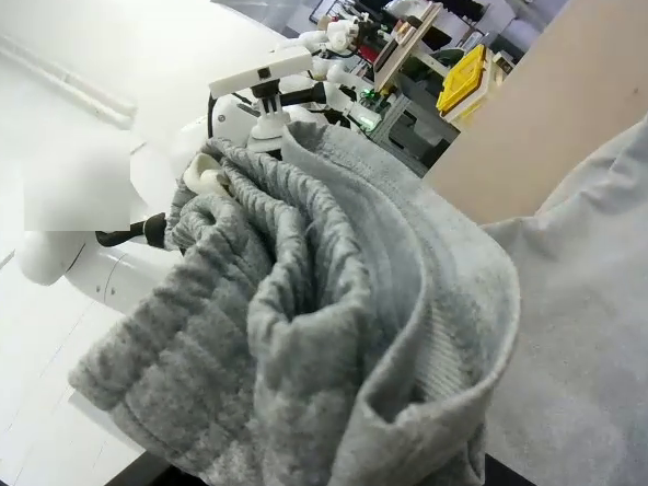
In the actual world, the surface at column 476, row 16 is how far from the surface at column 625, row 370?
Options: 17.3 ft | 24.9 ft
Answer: 17.3 ft
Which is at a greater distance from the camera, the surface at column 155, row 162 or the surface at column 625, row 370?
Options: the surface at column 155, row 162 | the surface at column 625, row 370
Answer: the surface at column 155, row 162
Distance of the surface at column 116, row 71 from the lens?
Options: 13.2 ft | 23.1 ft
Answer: 13.2 ft
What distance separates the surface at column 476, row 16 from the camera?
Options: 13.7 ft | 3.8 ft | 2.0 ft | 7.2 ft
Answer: 13.7 ft
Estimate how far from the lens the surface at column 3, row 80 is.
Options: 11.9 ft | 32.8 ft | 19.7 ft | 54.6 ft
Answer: 11.9 ft
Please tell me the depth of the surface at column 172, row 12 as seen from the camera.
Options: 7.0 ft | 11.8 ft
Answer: 11.8 ft
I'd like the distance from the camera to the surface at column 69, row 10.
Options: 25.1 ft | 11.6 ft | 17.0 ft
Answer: 11.6 ft
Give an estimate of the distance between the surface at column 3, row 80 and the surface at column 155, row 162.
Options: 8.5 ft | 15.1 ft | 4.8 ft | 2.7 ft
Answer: 8.5 ft
